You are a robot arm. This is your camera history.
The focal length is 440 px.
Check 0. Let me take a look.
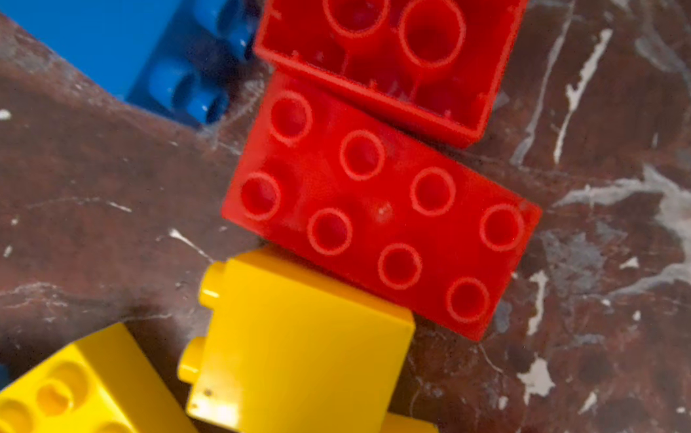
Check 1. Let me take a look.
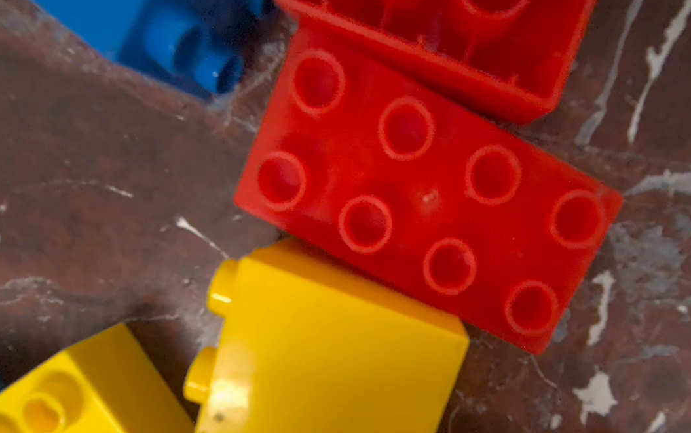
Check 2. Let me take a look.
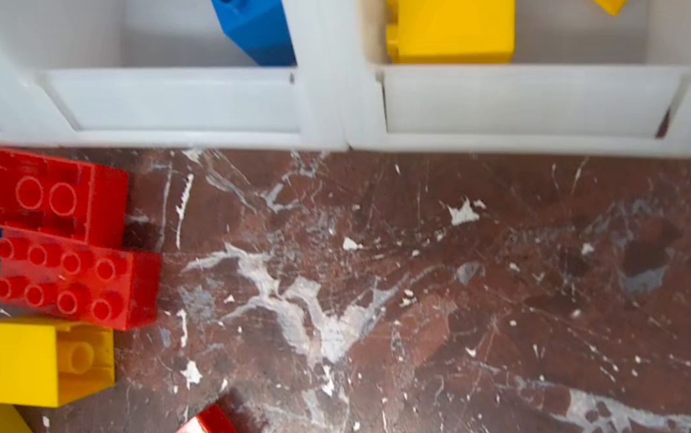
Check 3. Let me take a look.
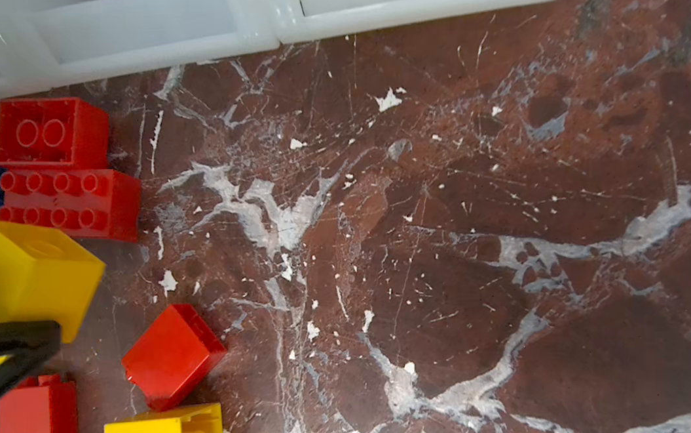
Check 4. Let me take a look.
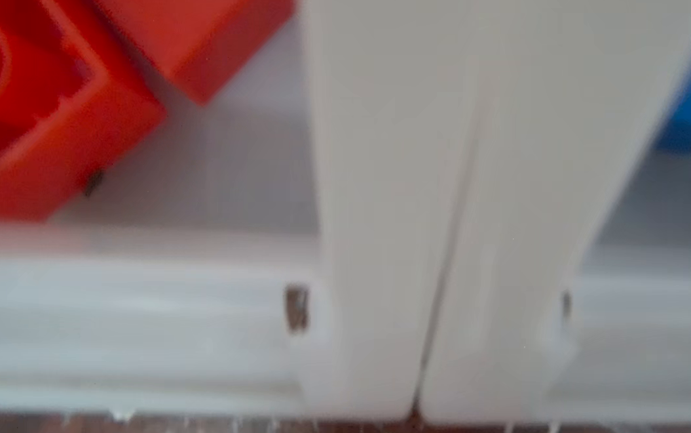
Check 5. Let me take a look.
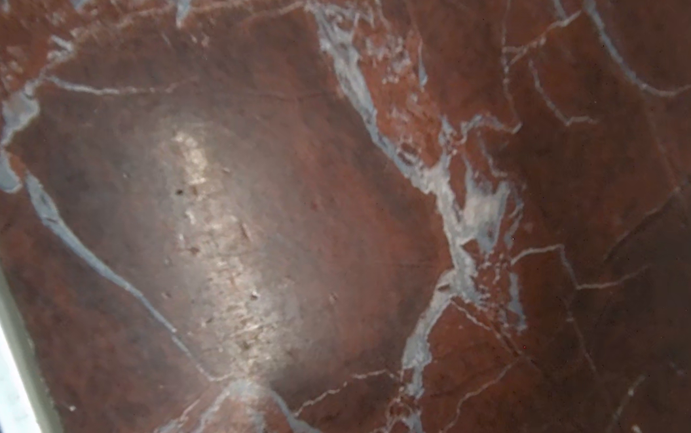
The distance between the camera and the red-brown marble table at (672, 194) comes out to 9.5 centimeters.
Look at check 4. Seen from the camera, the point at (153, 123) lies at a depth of 8.8 centimeters.
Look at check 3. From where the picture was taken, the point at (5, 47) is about 23.6 centimeters away.
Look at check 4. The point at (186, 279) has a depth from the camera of 5.1 centimeters.
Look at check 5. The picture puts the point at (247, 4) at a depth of 10.6 centimeters.
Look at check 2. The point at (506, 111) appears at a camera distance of 14.3 centimeters.
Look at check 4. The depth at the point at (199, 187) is 9.5 centimeters.
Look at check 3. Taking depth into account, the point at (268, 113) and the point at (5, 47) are 11.7 centimeters apart.
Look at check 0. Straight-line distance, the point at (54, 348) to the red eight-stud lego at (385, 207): 9.9 centimeters.
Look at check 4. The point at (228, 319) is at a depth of 5.0 centimeters.
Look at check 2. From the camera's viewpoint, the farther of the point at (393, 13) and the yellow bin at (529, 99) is the point at (393, 13).
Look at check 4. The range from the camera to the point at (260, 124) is 9.4 centimeters.
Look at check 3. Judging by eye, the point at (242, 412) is 21.9 centimeters from the camera.
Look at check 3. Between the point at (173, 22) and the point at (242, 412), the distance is 17.1 centimeters.
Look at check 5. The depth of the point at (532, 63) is 9.9 centimeters.
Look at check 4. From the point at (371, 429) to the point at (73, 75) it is 8.2 centimeters.
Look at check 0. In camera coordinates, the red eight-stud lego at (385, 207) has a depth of 9.6 centimeters.
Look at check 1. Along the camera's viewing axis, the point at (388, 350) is 7.0 centimeters out.
